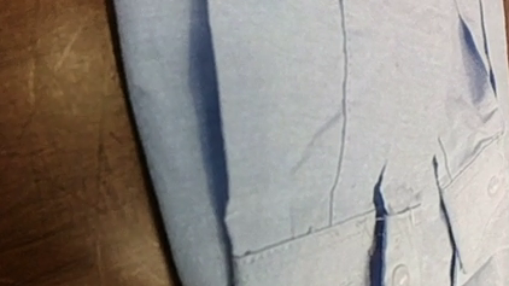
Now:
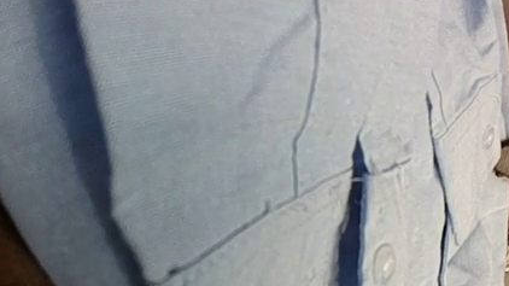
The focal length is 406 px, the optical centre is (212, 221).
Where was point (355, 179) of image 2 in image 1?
[378, 218]
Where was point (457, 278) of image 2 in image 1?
out of view
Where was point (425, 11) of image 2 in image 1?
[436, 97]
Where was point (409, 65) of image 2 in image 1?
[422, 139]
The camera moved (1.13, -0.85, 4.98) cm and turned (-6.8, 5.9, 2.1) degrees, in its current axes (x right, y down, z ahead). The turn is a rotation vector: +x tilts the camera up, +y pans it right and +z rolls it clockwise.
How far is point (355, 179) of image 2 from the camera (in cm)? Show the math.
Match in image 1: (378, 218)
Lens distortion: too large to triangulate
Estimated depth ≈ 10.1 cm
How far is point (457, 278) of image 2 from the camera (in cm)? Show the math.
Match in image 1: out of view, so can't triangulate
Estimated depth ≈ 16.5 cm
